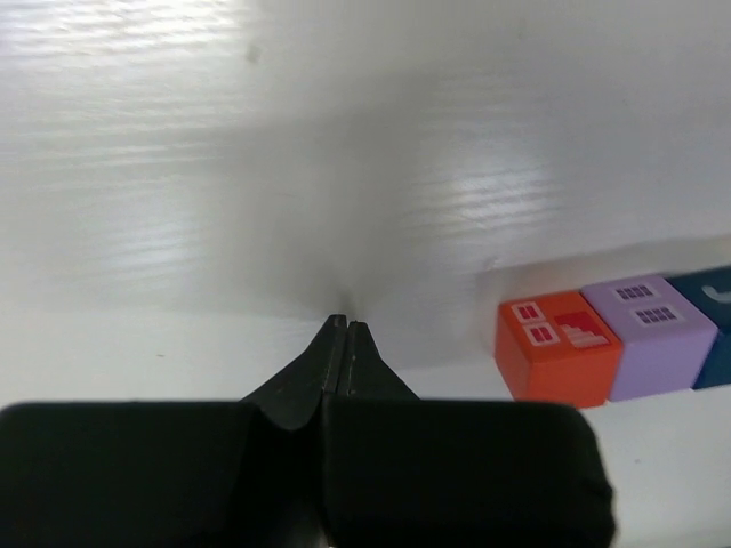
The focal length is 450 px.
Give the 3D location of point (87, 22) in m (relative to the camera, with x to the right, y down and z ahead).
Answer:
(-0.062, -0.057, 0.099)

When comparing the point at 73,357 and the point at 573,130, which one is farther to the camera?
the point at 73,357

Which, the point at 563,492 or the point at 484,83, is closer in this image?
the point at 563,492

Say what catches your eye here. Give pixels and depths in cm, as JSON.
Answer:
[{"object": "purple block", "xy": [651, 331], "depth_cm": 14.0}, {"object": "red-orange block", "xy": [557, 346], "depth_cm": 14.0}]

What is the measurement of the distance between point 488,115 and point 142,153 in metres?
0.093

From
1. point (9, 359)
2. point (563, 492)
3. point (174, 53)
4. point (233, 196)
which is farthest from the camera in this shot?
point (9, 359)

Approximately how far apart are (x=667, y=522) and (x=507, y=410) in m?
0.340

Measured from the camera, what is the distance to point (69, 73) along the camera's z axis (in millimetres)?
104

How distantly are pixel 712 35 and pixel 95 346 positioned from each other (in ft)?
0.671

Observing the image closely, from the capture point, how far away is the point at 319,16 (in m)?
0.104

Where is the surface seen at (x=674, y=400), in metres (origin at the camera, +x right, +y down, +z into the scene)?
(0.145, 0.057, 0.208)

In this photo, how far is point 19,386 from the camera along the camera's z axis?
0.157m

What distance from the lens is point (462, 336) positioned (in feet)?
0.550

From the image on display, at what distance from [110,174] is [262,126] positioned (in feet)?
0.141

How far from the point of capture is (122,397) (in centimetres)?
16.6

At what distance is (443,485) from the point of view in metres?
0.031

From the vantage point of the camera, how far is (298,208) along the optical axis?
0.131 m

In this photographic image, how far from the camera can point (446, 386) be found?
183 mm
